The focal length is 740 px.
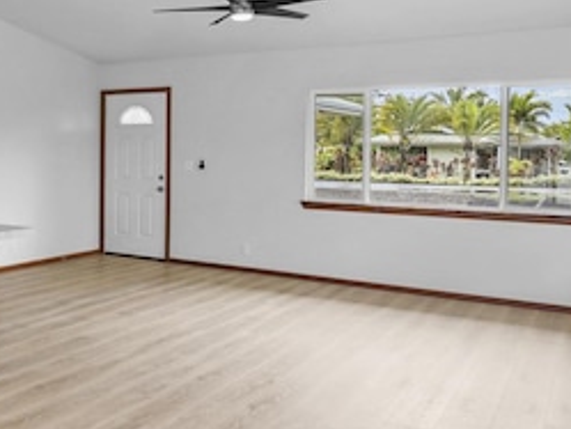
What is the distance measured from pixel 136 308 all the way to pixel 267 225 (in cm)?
218

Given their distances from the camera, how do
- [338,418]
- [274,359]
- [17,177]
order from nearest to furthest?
1. [338,418]
2. [274,359]
3. [17,177]

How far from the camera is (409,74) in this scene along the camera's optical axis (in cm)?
714

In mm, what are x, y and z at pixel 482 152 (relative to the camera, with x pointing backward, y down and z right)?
(-7083, -568, 1662)

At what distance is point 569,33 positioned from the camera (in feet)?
21.7

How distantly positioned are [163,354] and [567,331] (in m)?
3.06

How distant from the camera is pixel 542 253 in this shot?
6800 millimetres

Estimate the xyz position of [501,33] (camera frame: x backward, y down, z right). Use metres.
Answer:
(-6.80, -1.56, 1.77)

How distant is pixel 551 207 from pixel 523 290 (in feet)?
2.38

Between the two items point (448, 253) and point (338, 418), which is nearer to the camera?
point (338, 418)

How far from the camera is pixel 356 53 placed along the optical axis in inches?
288

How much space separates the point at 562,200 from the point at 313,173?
85.2 inches

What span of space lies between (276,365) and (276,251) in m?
3.11

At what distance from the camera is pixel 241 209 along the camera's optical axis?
798 centimetres

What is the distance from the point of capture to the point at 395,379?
4.68 meters

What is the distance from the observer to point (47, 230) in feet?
26.0

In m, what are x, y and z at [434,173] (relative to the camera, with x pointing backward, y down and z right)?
(-7.26, -0.40, 1.30)

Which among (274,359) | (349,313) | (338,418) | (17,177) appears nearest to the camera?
(338,418)

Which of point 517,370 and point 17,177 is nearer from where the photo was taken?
point 517,370

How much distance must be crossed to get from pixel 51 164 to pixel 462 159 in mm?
4170

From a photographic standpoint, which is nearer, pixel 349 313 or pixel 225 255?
pixel 349 313

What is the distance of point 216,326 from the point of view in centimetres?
564

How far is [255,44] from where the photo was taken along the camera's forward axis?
7.51m
